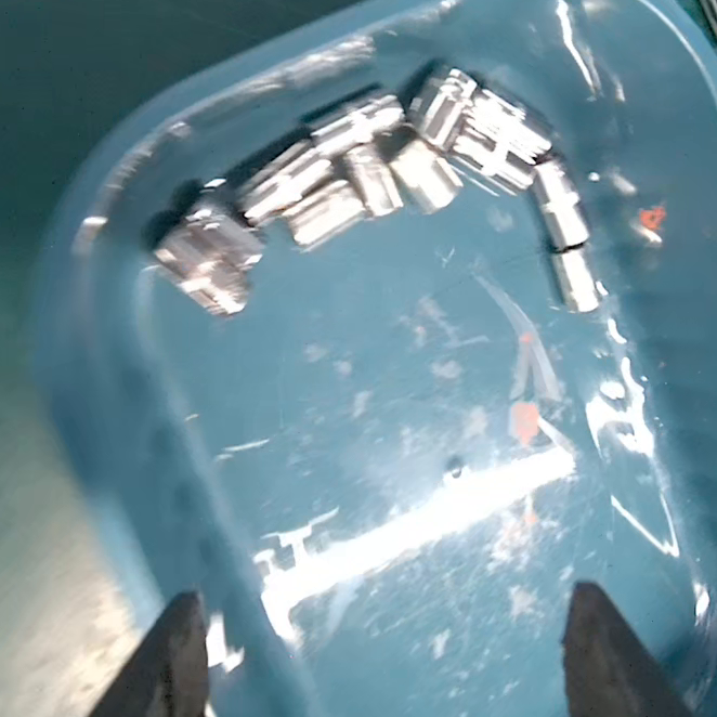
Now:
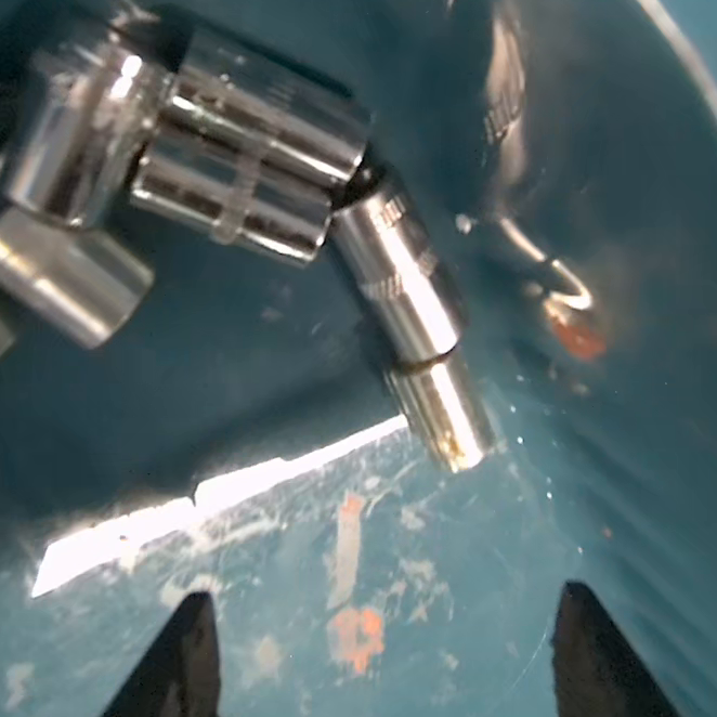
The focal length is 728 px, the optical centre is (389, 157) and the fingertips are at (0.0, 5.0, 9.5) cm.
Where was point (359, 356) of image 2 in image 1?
[535, 244]
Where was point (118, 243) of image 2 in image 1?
[450, 163]
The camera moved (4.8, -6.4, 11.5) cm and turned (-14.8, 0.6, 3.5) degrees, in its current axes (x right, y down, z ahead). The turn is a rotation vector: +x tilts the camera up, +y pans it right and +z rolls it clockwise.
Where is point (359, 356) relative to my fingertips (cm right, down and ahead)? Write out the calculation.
In image 1: (535, 244)
Lens distortion: small
Corrected for the turn = (535, 244) rotated by (14.8, -0.6, -3.5) degrees = (527, 46)
Disparity in y = 46 - 356 = -310 px
Pixels from centre = 46 - 157 = -111 px
Depth = (focal length * move down - pixels from centre * move ahead) / disparity = (728 * (-6.4) - (-111) * 11.5) / (-310) = (-4659.2 - (-1276.5)) / (-310) = -3382.7 / (-310) = 10.9 cm
Right of the camera ~ -0.5 cm
Down from the camera ~ 2.8 cm
Offset = (right, down, depth) - fingertips = (-0.5, 2.8, 10.9) - (0.0, 5.0, 9.5) = (-0.5, -2.2, 1.4) cm
Between the fingers? no
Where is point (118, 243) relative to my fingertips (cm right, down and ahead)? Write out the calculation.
In image 1: (450, 163)
Lens distortion: small
Corrected for the turn = (450, 163) rotated by (14.8, -0.6, -3.5) degrees = (439, -32)
Disparity in x = 439 - 118 = 321 px
Pixels from centre = 439 - 389 = 50 px
Depth = (focal length * move right - pixels from centre * move ahead) / disparity = (728 * 4.8 - 50 * 11.5) / 321 = (3494.4 - 575) / 321 = 2919.4 / 321 = 9.1 cm
Right of the camera = (x - centre x) * depth / focal length = (118 - 389) * 9.1 / 728 = -3.4 cm
Down from the camera = (y - centre y) * depth / focal length = (243 - 157) * 9.1 / 728 = 1.1 cm
Offset = (right, down, depth) - fingertips = (-3.4, 1.1, 9.1) - (0.0, 5.0, 9.5) = (-3.4, -3.9, -0.4) cm
Between the fingers? no
